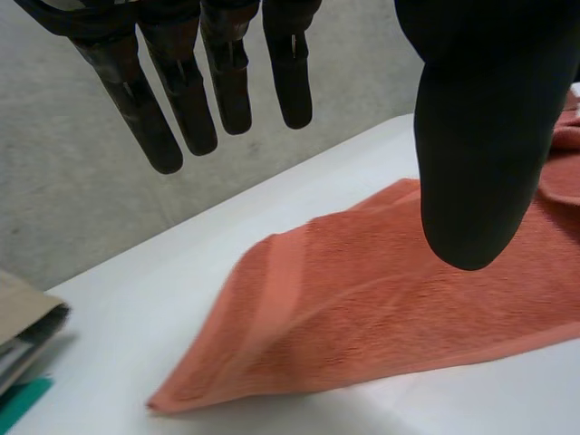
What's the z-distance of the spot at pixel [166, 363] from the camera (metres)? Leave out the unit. 0.259
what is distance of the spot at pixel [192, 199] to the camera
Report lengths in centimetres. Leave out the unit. 66.5
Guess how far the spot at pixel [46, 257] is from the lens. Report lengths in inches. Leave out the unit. 21.3
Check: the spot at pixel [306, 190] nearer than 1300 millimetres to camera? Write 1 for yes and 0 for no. 1
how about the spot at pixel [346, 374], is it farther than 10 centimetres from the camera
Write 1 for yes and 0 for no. 1
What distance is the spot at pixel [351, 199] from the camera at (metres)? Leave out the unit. 0.448
